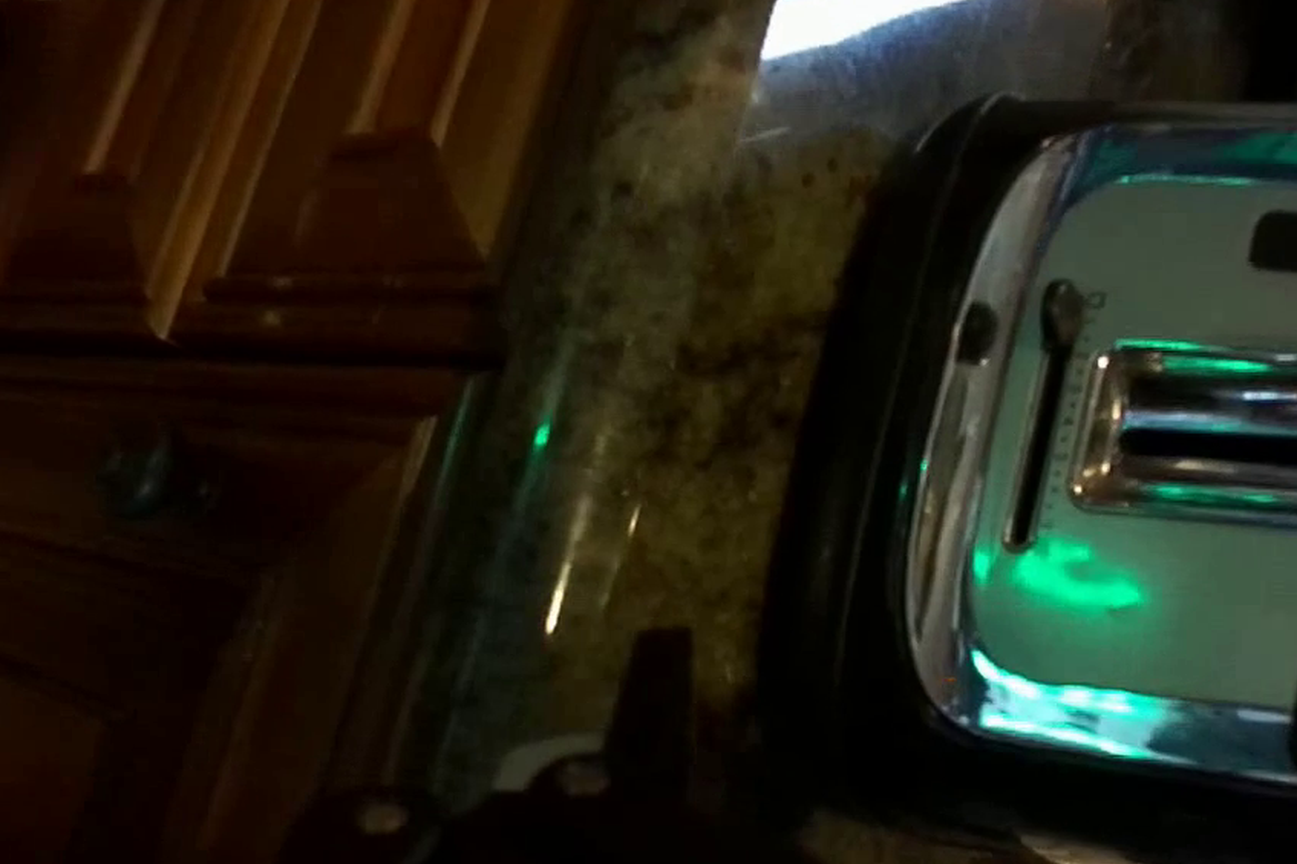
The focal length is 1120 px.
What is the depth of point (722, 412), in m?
0.232
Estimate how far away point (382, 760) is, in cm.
21.3
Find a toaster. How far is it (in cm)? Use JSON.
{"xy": [1283, 369], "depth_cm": 20.6}
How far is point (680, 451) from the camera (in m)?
0.224
